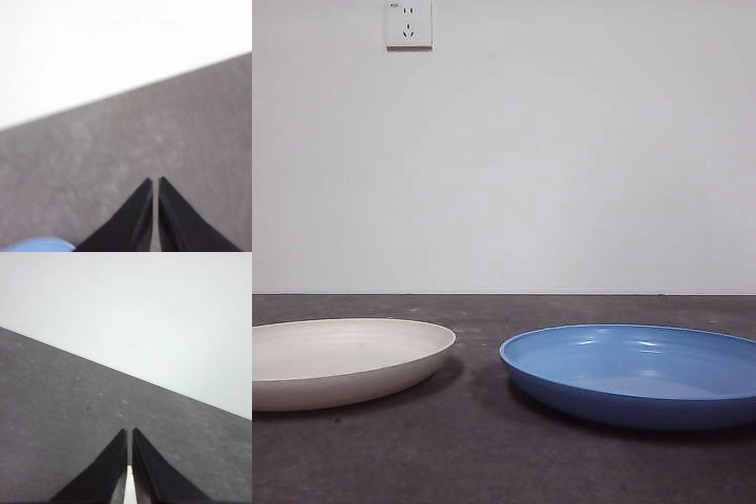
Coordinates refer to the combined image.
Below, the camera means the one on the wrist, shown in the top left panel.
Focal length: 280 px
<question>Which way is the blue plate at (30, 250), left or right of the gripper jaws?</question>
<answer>Left</answer>
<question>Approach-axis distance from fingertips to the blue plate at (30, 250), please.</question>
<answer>6.0 inches</answer>
